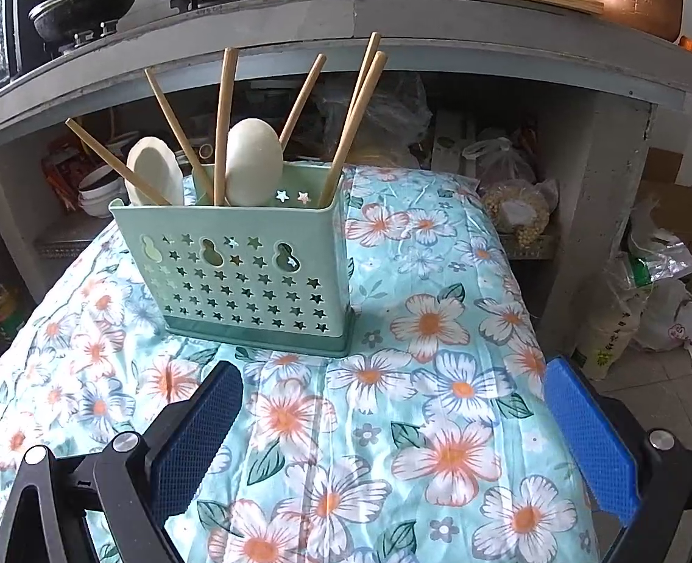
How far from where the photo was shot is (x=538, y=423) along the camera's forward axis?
0.756ft

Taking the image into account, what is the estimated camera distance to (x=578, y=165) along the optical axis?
1.762 ft

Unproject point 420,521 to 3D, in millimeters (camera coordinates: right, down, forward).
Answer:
(41, 150, 195)

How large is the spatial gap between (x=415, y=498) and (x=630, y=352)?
0.97 metres

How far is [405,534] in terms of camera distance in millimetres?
189

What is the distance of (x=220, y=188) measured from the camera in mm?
221

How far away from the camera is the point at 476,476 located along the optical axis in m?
0.21

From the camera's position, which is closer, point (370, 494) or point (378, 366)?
point (370, 494)

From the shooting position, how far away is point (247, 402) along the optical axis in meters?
0.27

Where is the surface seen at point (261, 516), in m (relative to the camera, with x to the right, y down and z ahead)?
(-0.058, 0.150, 0.203)

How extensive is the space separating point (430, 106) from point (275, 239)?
775mm

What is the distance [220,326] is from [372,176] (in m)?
0.30

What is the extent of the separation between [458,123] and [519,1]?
1.574ft

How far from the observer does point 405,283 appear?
1.151 ft

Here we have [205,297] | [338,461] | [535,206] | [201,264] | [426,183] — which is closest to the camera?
[338,461]

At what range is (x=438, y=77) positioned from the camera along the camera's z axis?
85.0cm

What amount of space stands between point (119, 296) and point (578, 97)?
2.425 ft

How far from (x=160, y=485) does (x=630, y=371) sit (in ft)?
3.54

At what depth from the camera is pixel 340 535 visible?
19.3 cm

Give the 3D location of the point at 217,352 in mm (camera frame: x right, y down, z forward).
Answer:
(-115, 64, 316)

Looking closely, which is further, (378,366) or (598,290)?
(598,290)

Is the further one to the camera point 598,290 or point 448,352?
point 598,290

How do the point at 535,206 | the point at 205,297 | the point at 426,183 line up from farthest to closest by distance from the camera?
the point at 535,206 > the point at 426,183 > the point at 205,297
